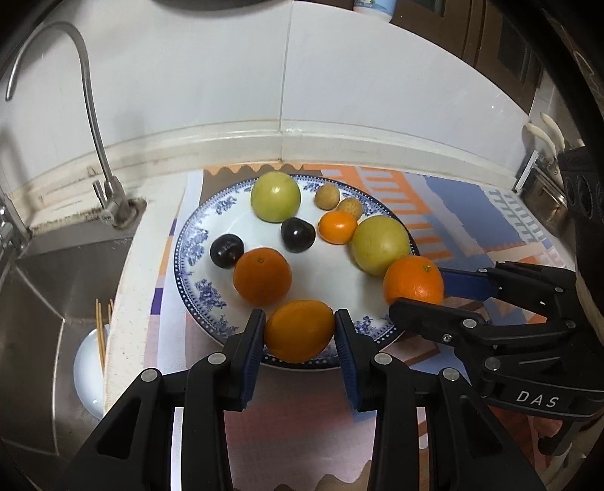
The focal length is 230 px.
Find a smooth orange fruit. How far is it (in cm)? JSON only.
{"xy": [299, 331], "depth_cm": 9.9}
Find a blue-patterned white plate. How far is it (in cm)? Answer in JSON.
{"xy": [196, 242], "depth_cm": 18.6}
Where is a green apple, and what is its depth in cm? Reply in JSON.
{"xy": [275, 196], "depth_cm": 20.0}
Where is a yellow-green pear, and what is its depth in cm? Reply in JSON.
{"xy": [379, 246], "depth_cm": 16.5}
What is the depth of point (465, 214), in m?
0.29
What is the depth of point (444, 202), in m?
0.31
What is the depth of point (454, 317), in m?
0.09
